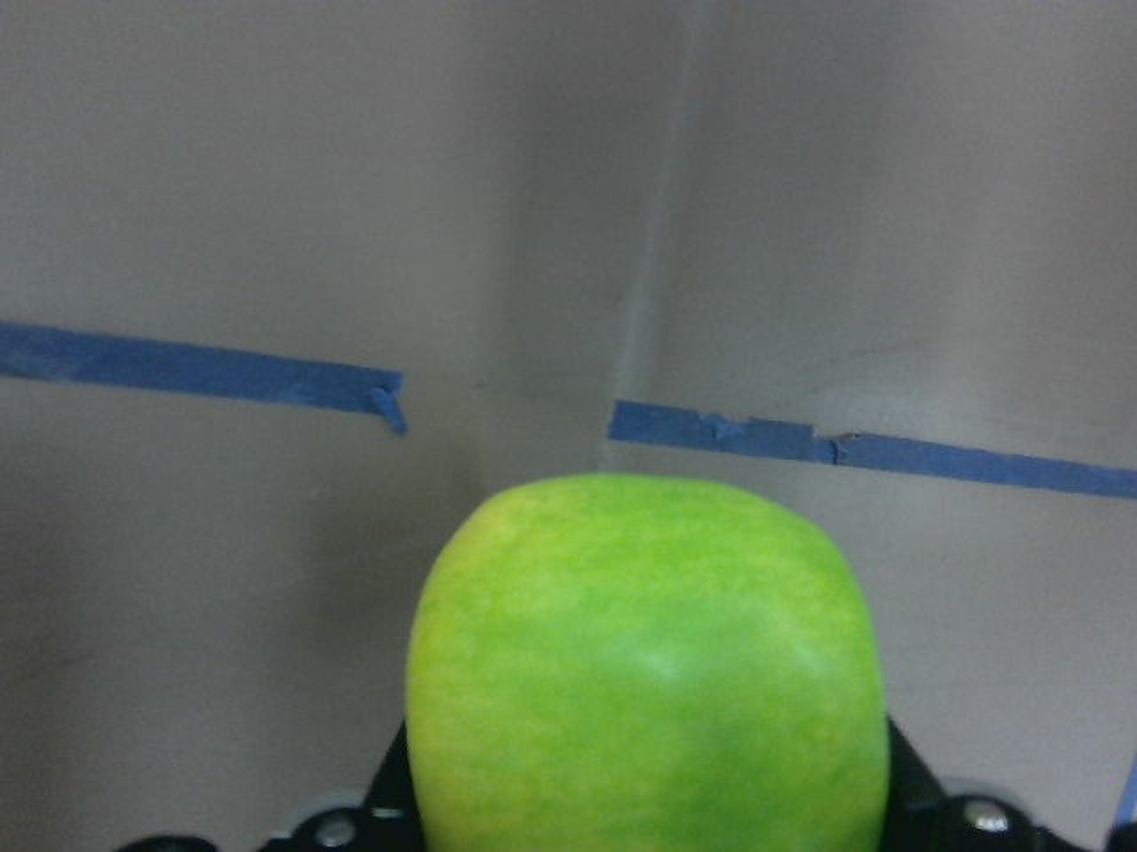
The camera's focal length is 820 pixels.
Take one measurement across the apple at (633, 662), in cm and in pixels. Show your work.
True span ≈ 8.0 cm
Opposite edges: (407, 662), (876, 662)
Span in the image = 876 - 407 = 469 px
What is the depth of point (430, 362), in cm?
18.0
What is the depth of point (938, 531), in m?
0.245
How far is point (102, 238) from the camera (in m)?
0.153
